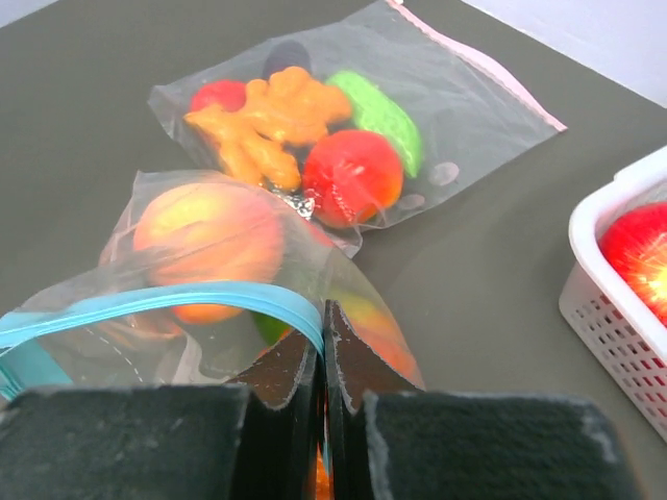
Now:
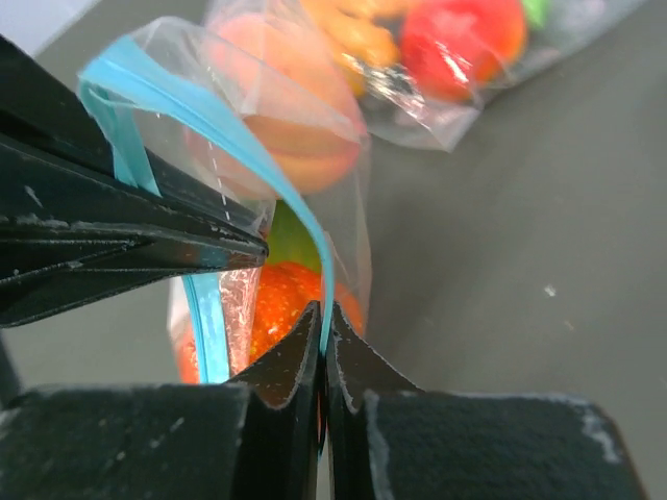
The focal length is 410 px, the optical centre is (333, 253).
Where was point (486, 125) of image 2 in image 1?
[366, 246]
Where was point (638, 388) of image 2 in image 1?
hidden
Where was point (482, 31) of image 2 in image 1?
[367, 183]
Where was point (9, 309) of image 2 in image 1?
moved
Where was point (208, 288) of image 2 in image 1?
hidden
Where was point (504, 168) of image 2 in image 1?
[377, 287]
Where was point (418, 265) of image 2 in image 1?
hidden
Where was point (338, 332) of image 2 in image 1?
on the gripper
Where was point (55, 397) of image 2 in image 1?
on the gripper
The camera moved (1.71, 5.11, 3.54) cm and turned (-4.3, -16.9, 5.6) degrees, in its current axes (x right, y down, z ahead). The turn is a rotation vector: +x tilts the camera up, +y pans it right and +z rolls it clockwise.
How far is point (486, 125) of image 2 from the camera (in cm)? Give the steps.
In image 1: (366, 246)
Lens distortion: small
Without the rotation = (366, 246) rotated by (4.3, 16.9, -5.6) degrees = (492, 204)
Parallax in y = 204 - 125 = 79 px
Pixels from centre = 204 - 253 = -49 px
Depth = (focal length × move down - pixels from centre × move ahead) / parallax = (410 × 5.11 - (-49) × 3.54) / 79 = (2095.1 - (-173.46)) / 79 = 2268.56 / 79 = 28.7 cm
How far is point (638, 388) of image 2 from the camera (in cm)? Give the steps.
In image 1: hidden, so can't triangulate
Estimated depth ≈ 20.3 cm
